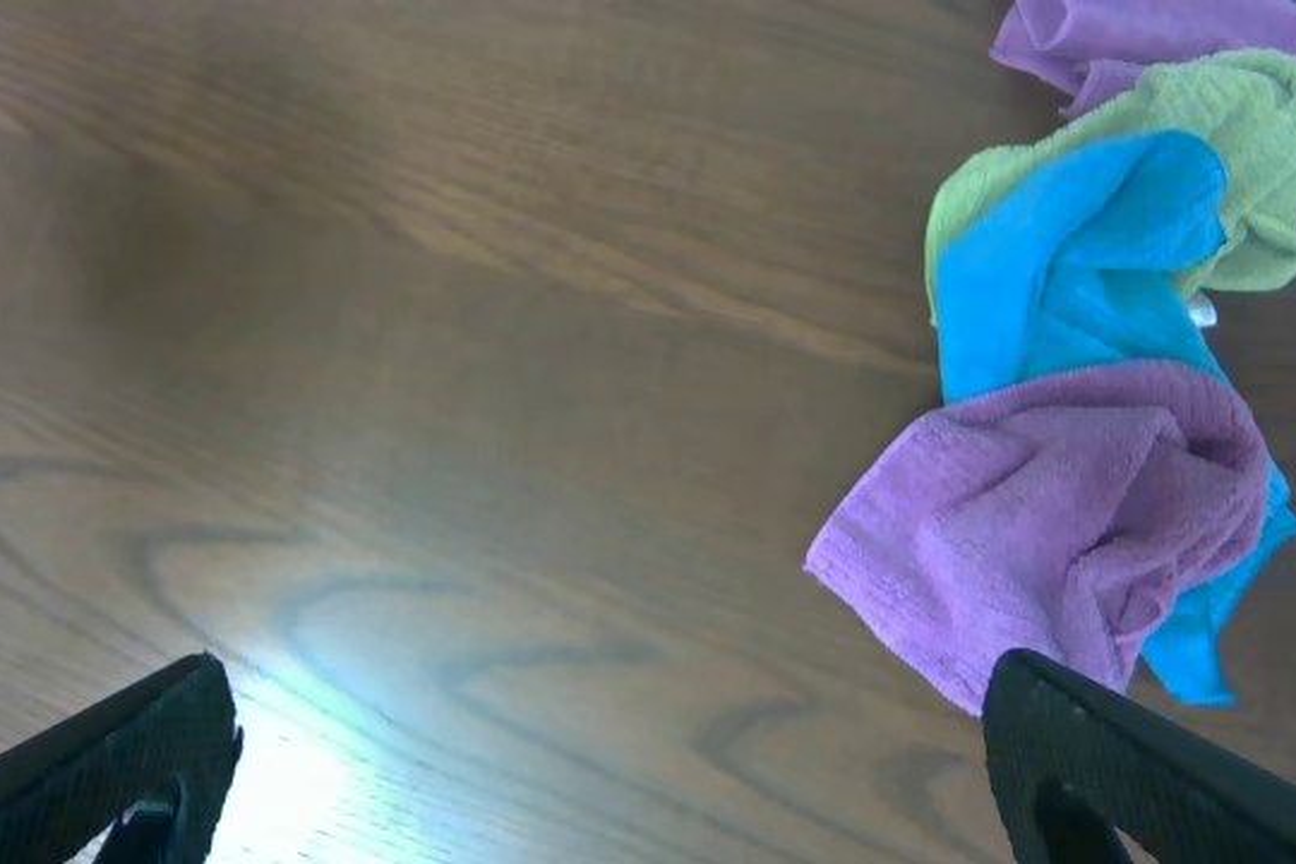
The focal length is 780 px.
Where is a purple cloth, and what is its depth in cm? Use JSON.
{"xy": [1062, 500], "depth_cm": 34.9}
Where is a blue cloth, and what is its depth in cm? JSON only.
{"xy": [1062, 301], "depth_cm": 38.4}
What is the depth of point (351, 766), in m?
0.40
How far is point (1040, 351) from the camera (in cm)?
38.8
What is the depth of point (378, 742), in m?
0.40
